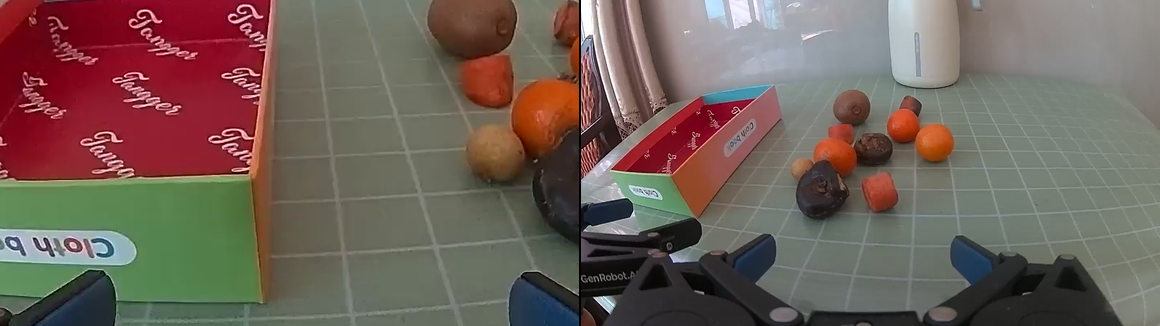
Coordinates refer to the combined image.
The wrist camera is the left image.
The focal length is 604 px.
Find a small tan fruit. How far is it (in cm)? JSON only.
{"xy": [494, 152], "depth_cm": 25.2}
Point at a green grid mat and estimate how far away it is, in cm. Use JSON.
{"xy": [364, 156], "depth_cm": 28.4}
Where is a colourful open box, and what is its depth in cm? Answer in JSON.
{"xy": [58, 220], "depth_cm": 18.0}
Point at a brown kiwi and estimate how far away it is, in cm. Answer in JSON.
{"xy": [473, 18], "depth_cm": 34.4}
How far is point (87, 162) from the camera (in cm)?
27.8
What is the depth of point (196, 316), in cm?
19.8
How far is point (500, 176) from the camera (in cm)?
25.5
